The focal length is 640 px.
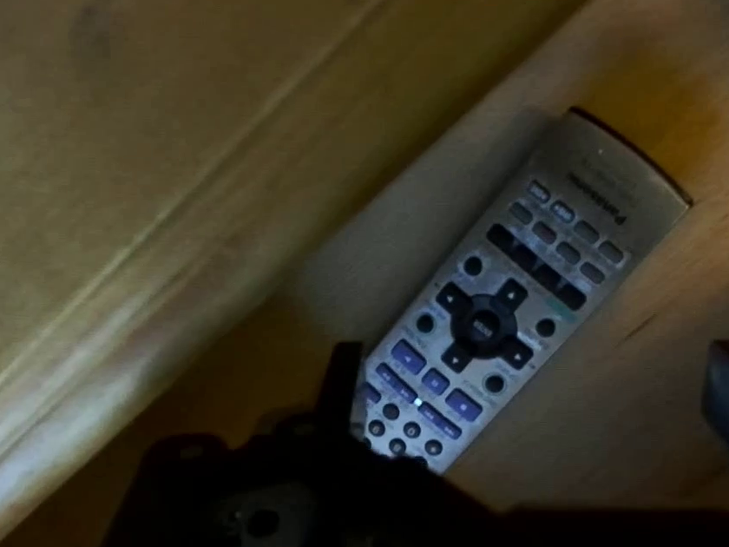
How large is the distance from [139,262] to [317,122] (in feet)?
0.11

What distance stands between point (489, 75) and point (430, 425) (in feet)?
0.52

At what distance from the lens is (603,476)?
0.23 m

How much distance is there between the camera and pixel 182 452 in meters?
0.11

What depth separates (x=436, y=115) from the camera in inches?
3.72

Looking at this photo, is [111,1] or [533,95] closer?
[111,1]

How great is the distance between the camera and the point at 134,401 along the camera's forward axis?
4.43 inches

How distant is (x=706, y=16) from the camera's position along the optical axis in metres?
0.21

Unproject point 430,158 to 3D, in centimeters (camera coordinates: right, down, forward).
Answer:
(2.5, -4.3, 23.9)

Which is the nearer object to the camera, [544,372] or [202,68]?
[202,68]

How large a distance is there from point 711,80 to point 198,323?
194mm

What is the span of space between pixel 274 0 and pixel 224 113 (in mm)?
17

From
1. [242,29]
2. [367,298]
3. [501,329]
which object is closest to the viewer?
[242,29]

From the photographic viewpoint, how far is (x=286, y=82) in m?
0.09

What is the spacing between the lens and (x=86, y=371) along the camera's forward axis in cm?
10.6

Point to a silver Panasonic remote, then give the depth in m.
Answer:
(502, 297), 0.212 m

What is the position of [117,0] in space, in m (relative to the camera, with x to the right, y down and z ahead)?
(-0.034, -0.038, 0.093)

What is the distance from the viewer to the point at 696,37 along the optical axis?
0.21 metres
